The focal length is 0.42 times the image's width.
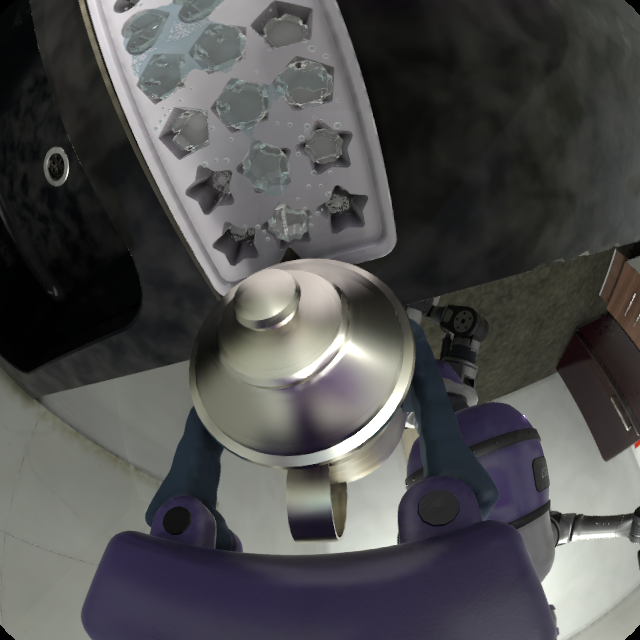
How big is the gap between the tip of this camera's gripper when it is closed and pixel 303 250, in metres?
0.064

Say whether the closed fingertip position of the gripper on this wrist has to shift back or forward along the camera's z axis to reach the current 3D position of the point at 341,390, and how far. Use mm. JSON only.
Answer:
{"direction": "back", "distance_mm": 67}

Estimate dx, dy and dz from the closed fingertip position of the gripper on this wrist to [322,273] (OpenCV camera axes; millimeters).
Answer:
(4, -37, -45)

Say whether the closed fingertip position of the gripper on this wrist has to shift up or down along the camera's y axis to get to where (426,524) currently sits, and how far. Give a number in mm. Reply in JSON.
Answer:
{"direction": "down", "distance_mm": 21}

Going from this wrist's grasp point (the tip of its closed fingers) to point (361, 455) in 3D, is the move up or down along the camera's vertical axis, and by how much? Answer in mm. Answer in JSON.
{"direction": "down", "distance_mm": 38}

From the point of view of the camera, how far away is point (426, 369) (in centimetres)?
9.2

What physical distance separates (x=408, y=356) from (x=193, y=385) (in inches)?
2.86

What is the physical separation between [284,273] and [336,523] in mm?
94

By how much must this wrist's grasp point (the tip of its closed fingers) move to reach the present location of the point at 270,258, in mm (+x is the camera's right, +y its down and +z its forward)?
(-26, -57, 18)

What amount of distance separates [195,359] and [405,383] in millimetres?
72

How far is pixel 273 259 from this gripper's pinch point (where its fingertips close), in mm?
64

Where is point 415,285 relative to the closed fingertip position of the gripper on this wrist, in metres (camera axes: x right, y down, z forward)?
(0.078, -0.048, 0.065)

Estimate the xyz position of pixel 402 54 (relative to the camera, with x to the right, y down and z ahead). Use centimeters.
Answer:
(4.6, -14.7, 9.0)

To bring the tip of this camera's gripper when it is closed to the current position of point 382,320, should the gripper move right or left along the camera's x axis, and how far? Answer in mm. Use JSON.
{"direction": "right", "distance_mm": 22}

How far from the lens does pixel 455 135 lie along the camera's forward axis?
122 millimetres

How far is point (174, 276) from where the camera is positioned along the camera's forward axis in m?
0.178

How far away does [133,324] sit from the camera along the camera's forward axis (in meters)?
0.206

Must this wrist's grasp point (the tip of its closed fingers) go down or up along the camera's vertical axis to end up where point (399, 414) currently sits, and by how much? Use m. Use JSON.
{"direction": "down", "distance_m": 0.024}

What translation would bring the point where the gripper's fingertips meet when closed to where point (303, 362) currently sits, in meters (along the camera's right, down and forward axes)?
(-0.001, -0.011, -0.068)

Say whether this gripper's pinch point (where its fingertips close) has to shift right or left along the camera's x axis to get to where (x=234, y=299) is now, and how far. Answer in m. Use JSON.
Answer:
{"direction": "left", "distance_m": 0.019}
